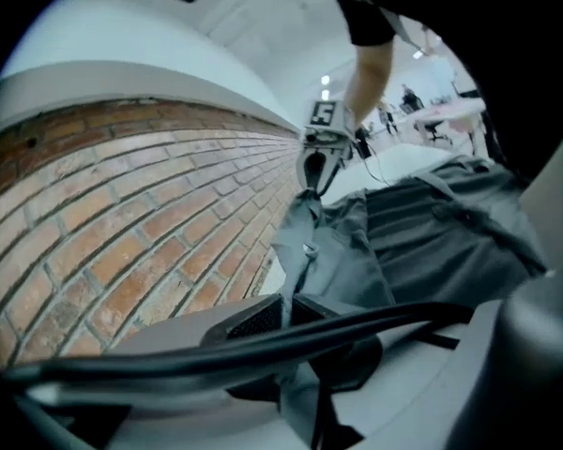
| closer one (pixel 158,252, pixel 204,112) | pixel 158,252 |
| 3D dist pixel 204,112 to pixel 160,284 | 0.70 m |
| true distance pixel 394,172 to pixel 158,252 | 0.68 m |
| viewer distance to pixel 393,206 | 0.23 m |
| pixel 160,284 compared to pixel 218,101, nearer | pixel 160,284 |
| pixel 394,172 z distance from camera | 0.38 m |
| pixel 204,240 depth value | 0.32 m |
